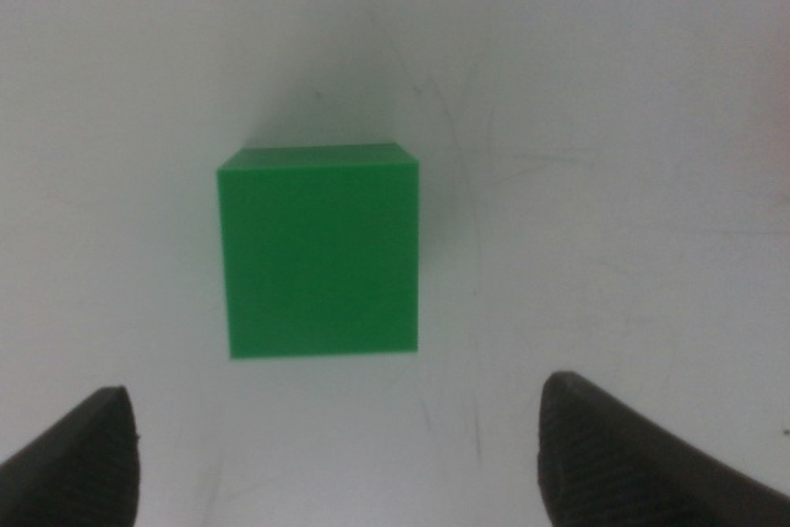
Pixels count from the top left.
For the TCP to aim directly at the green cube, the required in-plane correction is 5 millimetres left and 26 millimetres up.
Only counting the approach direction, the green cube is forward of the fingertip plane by 52 millimetres.
